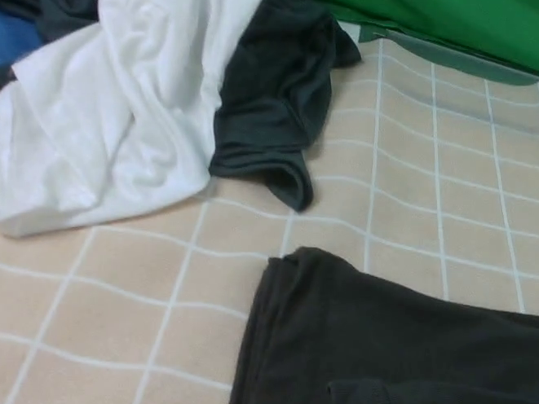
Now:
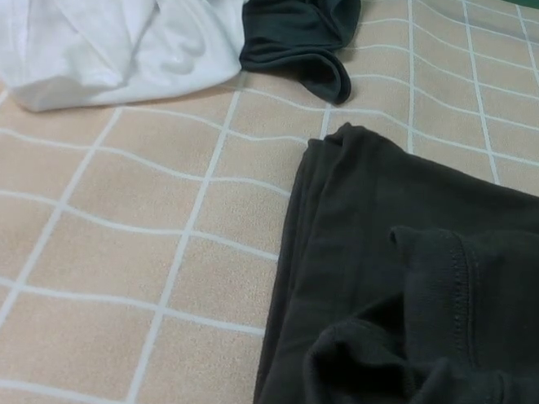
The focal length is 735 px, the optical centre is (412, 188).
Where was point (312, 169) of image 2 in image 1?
[269, 291]
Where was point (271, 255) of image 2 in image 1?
[225, 385]
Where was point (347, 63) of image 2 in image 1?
[314, 161]
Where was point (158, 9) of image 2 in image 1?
[134, 120]
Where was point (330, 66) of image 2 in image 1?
[293, 175]
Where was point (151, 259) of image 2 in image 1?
[115, 396]
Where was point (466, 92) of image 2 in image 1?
[427, 188]
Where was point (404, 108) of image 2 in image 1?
[364, 212]
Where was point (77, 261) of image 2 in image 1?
[48, 402]
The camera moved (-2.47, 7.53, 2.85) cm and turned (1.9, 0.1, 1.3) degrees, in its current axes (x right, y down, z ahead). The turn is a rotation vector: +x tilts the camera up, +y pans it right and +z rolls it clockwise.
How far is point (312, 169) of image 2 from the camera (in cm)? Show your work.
Match in image 1: (269, 291)
Lens distortion: small
With the camera's turn undone = (269, 291) rotated by (-1.9, -0.1, -1.3) degrees = (270, 319)
Disparity in y = 319 - 169 = 150 px
Pixels from centre = 319 - 188 = 131 px
Depth = (focal length * move down - pixels from centre * move ahead) / disparity = (735 * 7.53 - 131 * 2.85) / 150 = (5534.55 - 373.35) / 150 = 5161.2 / 150 = 34.4 cm
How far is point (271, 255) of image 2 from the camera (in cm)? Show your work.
Match in image 1: (225, 385)
Lens distortion: small
With the camera's turn undone = (225, 385) rotated by (-1.9, -0.1, -1.3) degrees = (227, 416)
Disparity in y = 416 - 255 = 161 px
Pixels from centre = 416 - 188 = 228 px
Depth = (focal length * move down - pixels from centre * move ahead) / disparity = (735 * 7.53 - 228 * 2.85) / 161 = (5534.55 - 649.8) / 161 = 4884.75 / 161 = 30.3 cm
